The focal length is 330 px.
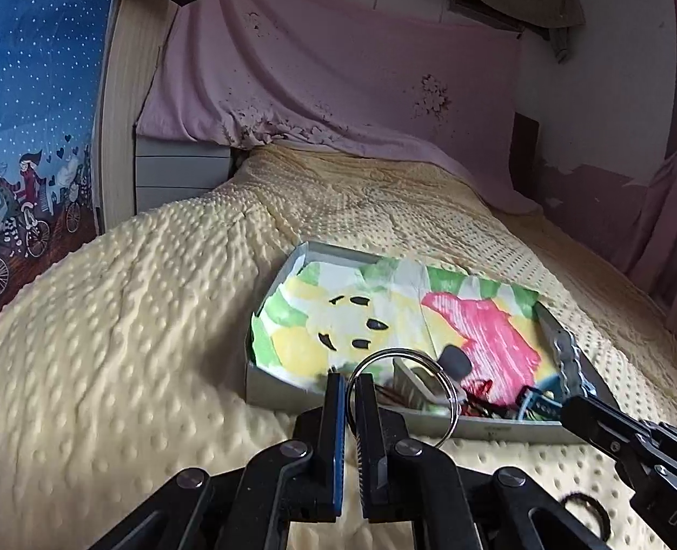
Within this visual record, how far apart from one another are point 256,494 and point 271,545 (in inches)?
0.56

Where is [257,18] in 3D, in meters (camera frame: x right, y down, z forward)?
(-0.386, -1.217, 1.193)

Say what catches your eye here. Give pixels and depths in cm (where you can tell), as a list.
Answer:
- grey tray (266, 393): 20.7 cm
- dotted yellow blanket (110, 382): 18.6 cm
- clip (562, 355)
- large silver ring (403, 386)
- black hair tie (591, 505)

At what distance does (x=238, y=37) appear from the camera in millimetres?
1161

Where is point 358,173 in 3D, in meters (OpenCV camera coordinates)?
(0.067, -0.342, 1.090)

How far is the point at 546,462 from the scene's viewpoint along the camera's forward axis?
0.656 ft

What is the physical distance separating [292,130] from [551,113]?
143.6cm

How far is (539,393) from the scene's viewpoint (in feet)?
0.792

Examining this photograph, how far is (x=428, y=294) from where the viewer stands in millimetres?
417

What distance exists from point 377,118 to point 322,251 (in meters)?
1.195

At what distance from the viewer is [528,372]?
31.1 centimetres

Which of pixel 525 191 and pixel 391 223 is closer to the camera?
pixel 391 223

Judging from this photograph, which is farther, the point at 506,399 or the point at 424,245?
the point at 424,245

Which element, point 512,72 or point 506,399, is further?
point 512,72

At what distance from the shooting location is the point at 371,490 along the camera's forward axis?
0.210 feet

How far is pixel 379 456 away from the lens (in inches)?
2.89

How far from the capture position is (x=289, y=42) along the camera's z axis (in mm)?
1260

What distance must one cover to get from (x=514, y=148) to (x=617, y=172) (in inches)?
24.80
